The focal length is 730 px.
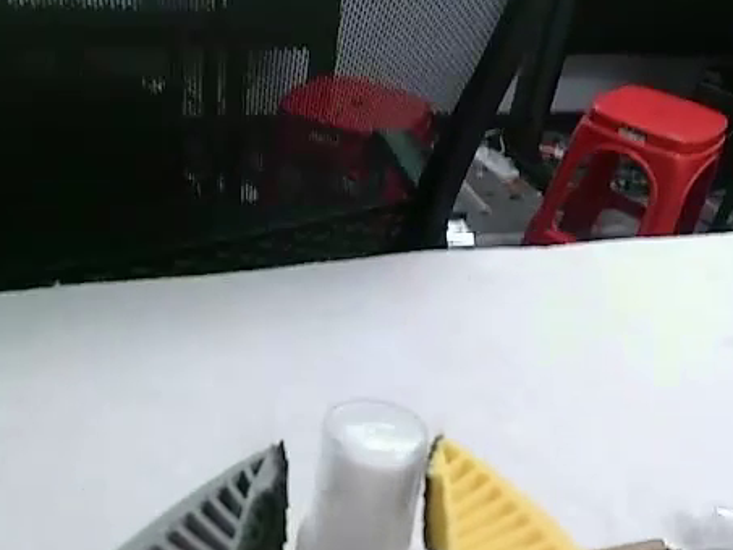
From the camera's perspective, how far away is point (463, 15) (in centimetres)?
46.2

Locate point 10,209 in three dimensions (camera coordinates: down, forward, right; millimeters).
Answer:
(-46, 510, -250)

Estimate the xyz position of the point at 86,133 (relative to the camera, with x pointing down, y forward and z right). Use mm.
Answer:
(-91, 469, -180)

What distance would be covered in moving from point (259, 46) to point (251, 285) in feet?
0.48

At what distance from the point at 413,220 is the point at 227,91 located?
20.8 centimetres

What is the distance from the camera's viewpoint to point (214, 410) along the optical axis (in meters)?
0.33

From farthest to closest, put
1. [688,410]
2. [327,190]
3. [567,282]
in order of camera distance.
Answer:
1. [327,190]
2. [567,282]
3. [688,410]

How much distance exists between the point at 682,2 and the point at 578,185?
682 mm

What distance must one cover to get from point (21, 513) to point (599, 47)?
82.56 inches

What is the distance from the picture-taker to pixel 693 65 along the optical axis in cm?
217.6

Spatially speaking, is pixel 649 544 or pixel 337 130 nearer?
pixel 649 544

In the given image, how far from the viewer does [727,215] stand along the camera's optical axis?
1.95 m

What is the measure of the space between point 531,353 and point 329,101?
22.1cm

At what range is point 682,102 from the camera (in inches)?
65.80

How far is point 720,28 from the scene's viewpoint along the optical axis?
2.08m

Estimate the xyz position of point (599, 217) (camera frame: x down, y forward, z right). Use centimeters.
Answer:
(-13.7, 178.9, 56.0)

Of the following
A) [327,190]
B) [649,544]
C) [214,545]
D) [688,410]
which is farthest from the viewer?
[327,190]

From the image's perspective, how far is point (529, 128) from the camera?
7.113ft

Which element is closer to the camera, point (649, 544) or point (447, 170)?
point (649, 544)

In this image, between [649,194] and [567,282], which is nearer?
[567,282]

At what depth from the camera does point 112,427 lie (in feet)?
1.04

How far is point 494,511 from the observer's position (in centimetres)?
10.8

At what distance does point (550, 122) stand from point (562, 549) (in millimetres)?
2278
